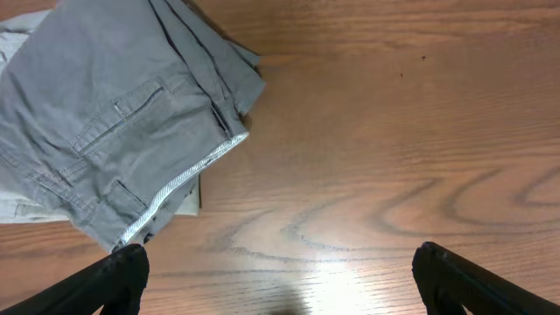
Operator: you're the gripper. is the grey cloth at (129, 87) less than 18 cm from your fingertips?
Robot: nope
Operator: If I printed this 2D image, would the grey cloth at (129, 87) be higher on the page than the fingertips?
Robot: yep
